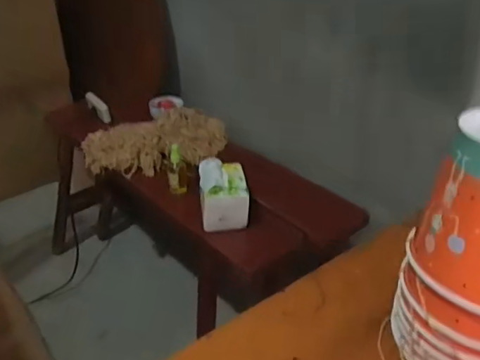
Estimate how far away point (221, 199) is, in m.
0.979
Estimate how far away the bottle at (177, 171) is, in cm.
111.3
